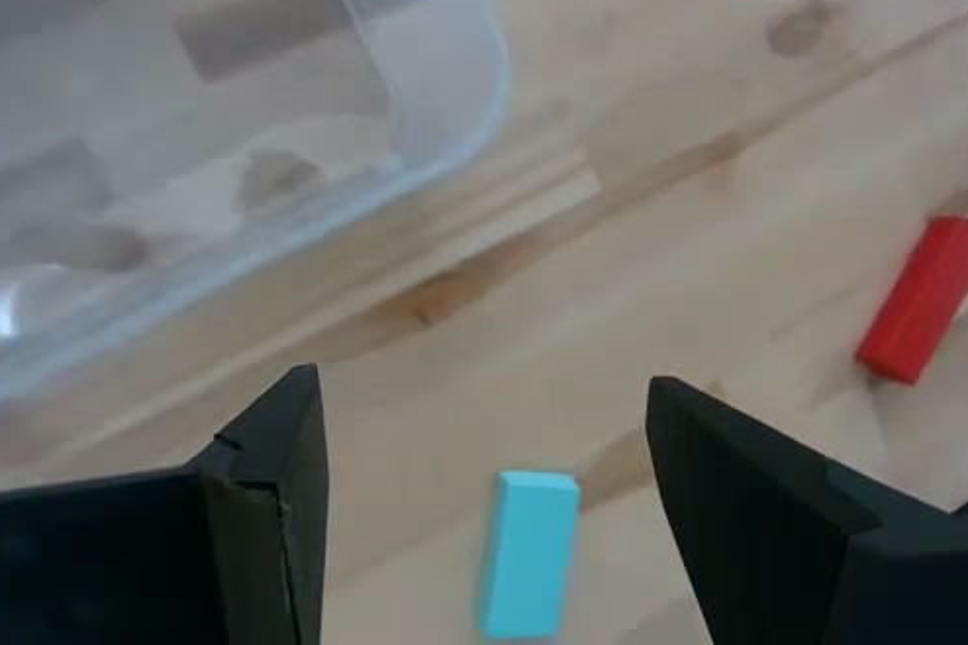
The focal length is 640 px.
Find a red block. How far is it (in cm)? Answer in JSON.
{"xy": [921, 300], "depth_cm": 27.3}
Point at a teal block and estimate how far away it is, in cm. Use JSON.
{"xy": [528, 551], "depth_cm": 24.1}
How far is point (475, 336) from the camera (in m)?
0.23
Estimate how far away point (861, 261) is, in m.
0.28
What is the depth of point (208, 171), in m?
0.20
